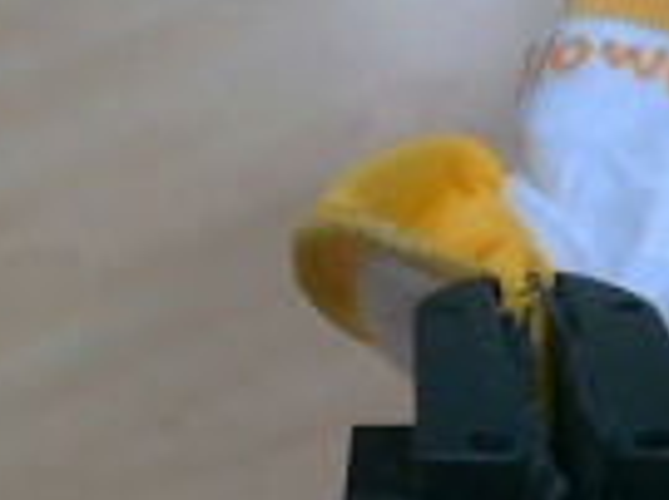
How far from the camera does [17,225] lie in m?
0.227

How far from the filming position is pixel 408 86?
24.6 centimetres

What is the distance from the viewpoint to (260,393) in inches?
7.81

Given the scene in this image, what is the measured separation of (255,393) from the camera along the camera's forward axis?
198 mm

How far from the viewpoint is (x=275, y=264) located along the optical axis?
8.54 inches

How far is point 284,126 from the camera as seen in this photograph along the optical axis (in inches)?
9.48

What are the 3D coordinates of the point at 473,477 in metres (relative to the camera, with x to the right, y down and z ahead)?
(0.009, 0.015, 0.070)

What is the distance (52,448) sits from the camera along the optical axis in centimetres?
19.4

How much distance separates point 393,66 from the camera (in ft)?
0.822

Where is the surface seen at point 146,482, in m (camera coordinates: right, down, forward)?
(-0.032, 0.041, 0.188)

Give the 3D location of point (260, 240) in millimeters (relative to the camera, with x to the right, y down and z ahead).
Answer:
(-15, -2, 221)

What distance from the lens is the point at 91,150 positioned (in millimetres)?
239
